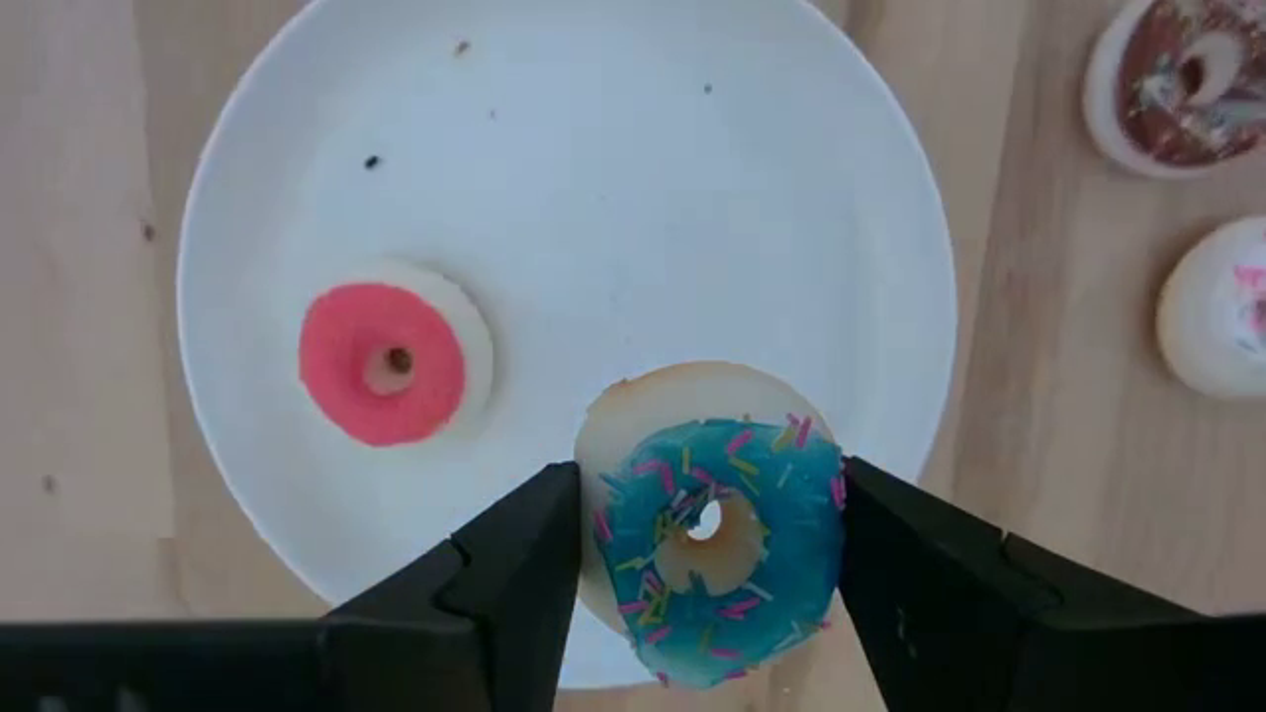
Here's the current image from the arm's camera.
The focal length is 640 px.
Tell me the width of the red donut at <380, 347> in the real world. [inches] 1.6
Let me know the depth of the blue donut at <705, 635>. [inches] 3.8
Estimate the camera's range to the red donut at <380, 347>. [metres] 0.160
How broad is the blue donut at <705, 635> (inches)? 1.4
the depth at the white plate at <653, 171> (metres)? 0.170
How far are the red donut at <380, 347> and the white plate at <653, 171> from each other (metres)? 0.084
